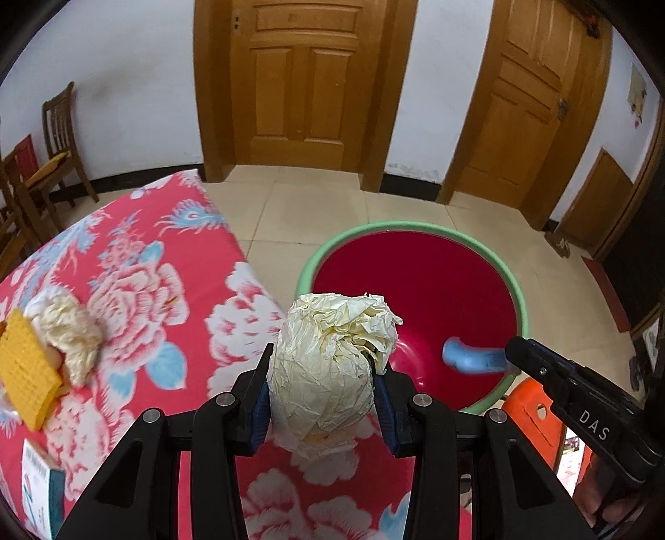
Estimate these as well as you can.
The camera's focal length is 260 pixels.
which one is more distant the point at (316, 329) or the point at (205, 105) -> The point at (205, 105) is the more distant one.
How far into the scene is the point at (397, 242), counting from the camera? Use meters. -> 0.329 m, roughly.
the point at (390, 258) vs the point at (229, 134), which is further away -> I'd go with the point at (229, 134).
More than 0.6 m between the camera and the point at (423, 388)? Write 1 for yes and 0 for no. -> 0
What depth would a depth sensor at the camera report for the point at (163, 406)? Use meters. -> It's 0.125 m away.
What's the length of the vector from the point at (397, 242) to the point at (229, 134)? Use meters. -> Roughly 1.379 m.
